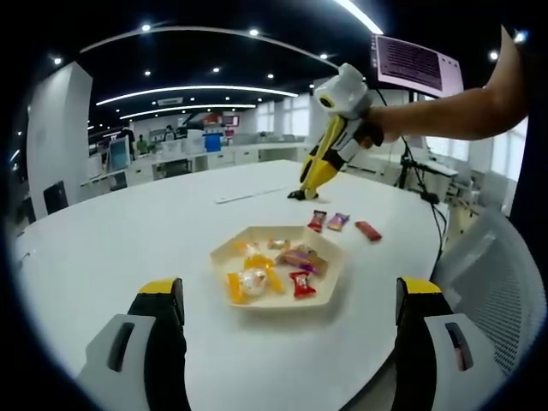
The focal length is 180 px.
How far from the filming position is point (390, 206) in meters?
0.556

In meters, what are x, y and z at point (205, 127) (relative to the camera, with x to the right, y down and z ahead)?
(-2.697, -2.659, 5.360)

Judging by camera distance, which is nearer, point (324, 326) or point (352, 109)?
point (324, 326)

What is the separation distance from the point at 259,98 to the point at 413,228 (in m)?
6.469

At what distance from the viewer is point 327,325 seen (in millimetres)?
188

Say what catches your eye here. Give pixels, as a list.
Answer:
- bare forearm [445, 111]

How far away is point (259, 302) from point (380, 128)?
313 millimetres

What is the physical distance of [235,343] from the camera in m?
0.160

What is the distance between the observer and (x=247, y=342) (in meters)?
0.165

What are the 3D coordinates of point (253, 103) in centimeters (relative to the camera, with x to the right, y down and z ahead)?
(-114.0, -363.8, 567.6)

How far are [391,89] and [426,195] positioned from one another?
4446 millimetres

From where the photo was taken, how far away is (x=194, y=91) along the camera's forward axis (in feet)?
14.394

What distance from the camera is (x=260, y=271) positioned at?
248mm

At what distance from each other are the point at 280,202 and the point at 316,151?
1.007ft

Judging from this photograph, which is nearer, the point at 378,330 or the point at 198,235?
the point at 378,330

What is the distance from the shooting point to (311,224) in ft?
1.405

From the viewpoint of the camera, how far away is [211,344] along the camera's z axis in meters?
0.153

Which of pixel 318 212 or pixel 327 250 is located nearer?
pixel 327 250
